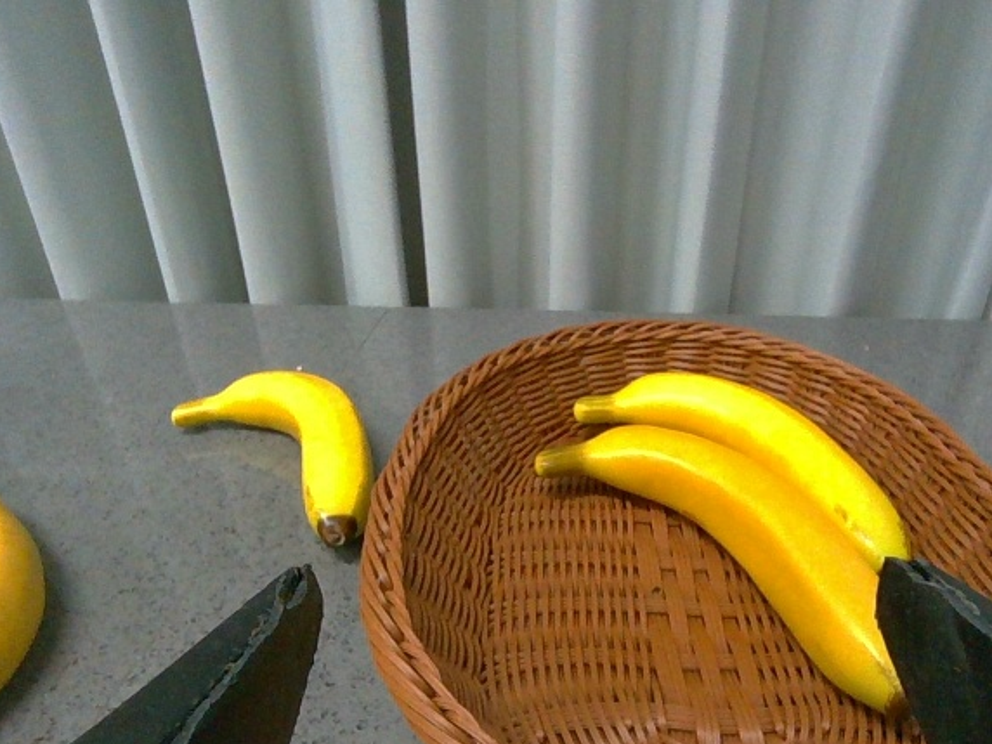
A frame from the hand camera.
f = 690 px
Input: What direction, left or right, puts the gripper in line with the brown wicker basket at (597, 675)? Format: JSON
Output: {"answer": "right"}
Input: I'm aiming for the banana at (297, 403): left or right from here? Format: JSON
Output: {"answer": "left"}
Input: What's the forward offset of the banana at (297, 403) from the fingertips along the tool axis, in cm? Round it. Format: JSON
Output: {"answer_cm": 28}
